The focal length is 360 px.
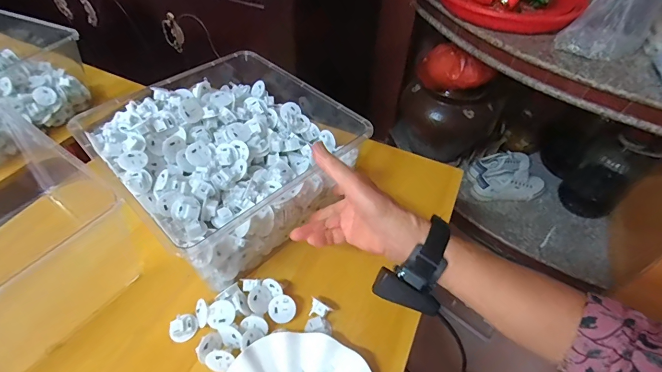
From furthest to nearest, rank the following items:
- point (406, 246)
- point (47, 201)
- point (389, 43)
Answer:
point (389, 43) → point (47, 201) → point (406, 246)

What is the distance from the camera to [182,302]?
49.4 cm

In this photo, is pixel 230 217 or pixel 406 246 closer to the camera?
pixel 406 246

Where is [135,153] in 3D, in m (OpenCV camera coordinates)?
(-0.248, -0.041, 0.457)

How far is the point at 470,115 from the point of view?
3.698 ft

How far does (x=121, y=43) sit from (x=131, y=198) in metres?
0.839

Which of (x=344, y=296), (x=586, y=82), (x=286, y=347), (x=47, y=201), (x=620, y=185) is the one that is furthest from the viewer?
(x=620, y=185)

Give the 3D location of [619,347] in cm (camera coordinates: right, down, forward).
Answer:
(24.2, 13.6, 30.3)

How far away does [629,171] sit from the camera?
100.4 cm

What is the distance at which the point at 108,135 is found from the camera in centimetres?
47.3

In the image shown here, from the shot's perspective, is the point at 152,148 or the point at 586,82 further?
the point at 586,82

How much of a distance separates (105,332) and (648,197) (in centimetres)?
129.1

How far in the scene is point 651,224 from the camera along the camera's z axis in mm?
1025

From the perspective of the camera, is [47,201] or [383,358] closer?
[383,358]

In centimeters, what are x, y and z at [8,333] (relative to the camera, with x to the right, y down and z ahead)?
(-37.2, 17.1, 41.7)

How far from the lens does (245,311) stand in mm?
439

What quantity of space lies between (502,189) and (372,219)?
0.938 meters

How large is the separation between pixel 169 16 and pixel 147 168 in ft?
1.659

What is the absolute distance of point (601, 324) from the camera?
0.311 m

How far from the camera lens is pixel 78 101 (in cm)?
71.6

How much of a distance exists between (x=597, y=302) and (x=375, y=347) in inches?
9.33

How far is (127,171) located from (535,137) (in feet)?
4.269

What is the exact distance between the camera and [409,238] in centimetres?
36.9
